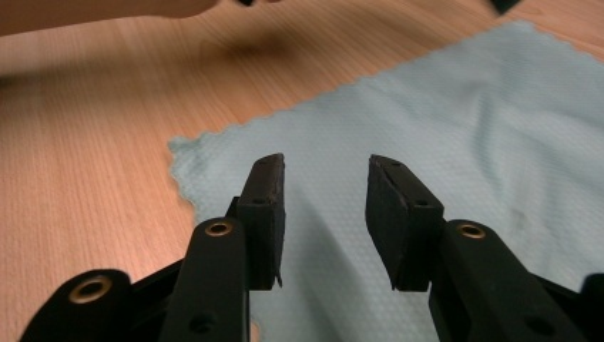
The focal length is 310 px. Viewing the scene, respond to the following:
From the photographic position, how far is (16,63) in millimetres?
201

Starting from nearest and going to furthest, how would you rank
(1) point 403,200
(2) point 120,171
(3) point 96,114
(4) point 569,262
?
(1) point 403,200 < (4) point 569,262 < (2) point 120,171 < (3) point 96,114

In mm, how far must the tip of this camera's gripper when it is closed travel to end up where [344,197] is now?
30

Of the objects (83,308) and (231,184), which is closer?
(83,308)

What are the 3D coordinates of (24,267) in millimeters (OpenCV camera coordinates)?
(-112, 39, 125)

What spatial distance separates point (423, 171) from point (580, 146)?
8.3cm

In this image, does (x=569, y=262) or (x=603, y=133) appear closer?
(x=569, y=262)

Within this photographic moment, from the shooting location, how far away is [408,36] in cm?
21.1

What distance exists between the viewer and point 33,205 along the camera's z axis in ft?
0.461

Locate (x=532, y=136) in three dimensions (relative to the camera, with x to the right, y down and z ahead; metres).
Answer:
(0.119, -0.018, 0.158)

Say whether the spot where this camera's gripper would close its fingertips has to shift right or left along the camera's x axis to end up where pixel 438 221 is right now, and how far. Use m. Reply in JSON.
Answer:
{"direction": "right", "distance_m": 0.022}

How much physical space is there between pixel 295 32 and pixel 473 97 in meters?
0.123

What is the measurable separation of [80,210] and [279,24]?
17.1 centimetres

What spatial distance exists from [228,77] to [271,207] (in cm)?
14.0

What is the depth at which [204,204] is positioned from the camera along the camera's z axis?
0.139 meters

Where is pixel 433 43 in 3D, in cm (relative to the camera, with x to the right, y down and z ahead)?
(8.8, -8.5, 20.6)

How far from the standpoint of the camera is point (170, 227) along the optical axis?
0.133 meters

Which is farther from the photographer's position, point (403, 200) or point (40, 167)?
point (40, 167)

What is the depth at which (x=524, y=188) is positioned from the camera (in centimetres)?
14.1

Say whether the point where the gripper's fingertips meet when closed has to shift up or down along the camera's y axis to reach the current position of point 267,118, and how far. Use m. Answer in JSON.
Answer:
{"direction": "up", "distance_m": 0.035}

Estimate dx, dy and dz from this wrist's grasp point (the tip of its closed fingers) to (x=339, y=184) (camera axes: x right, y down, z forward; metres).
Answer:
(0.009, 0.000, 0.032)

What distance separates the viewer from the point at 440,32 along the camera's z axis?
0.699 feet

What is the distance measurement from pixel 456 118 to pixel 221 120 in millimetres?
127

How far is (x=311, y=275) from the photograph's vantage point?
12.0cm

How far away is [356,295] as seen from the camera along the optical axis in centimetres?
11.6

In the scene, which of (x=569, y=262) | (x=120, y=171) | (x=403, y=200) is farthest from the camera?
(x=120, y=171)

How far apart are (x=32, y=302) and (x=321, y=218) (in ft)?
0.380
